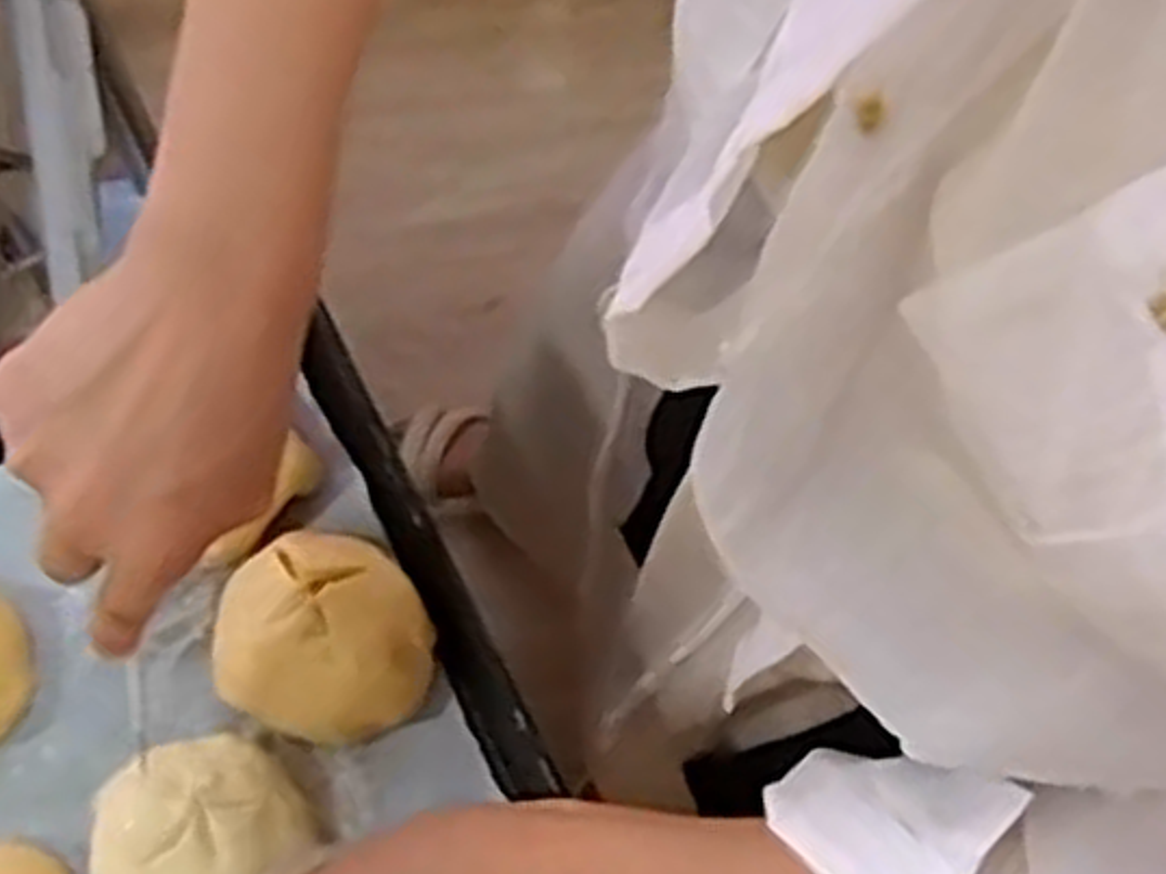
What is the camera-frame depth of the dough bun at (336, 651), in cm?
54.2
